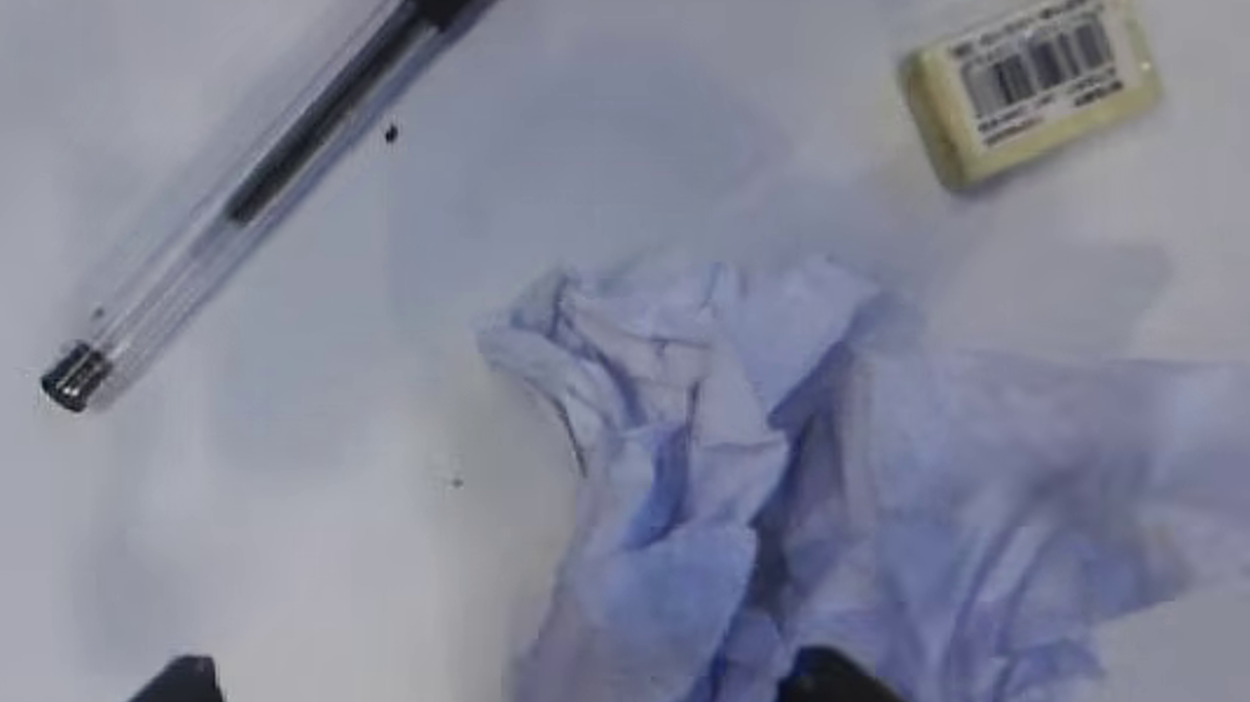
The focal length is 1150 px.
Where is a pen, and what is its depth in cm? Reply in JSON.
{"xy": [258, 160], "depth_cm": 18.6}
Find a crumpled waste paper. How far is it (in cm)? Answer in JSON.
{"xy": [808, 586], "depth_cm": 15.6}
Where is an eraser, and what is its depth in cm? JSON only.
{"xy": [1031, 73], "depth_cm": 17.5}
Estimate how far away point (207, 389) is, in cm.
19.1
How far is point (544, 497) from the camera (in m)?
0.19
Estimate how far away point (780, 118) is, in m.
0.19
